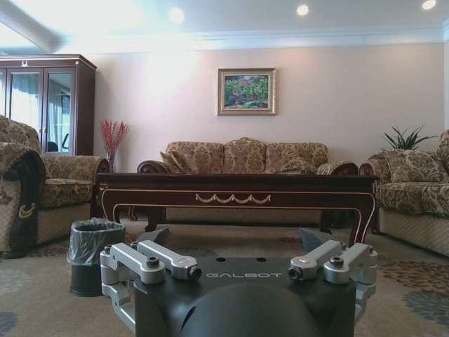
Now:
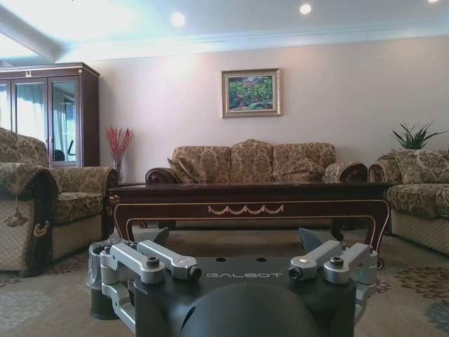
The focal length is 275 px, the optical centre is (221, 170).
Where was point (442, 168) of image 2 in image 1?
[430, 167]
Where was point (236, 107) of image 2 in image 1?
[231, 105]
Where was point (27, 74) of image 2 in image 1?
[23, 64]
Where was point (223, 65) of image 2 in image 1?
[220, 63]
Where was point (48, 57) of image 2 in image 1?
[45, 48]
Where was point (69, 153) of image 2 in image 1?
[64, 146]
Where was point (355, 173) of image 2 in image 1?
[345, 171]
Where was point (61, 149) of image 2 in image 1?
[55, 142]
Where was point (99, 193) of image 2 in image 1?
[89, 181]
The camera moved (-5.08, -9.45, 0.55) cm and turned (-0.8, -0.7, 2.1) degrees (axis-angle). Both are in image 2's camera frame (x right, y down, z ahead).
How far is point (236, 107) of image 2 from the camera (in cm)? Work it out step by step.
In image 1: (231, 105)
Lens distortion: small
Without the rotation = (231, 105) rotated by (0.8, 0.7, -2.1) degrees = (232, 101)
Parallax in y = 101 - 107 = -6 px, too small to triangulate
Depth ≈ 378.0 cm
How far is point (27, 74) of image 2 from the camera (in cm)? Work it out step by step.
In image 1: (23, 64)
Lens distortion: small
Without the rotation = (23, 64) rotated by (0.8, 0.7, -2.1) degrees = (23, 68)
Parallax in y = 68 - 74 = -6 px, too small to triangulate
Depth ≈ 361.7 cm
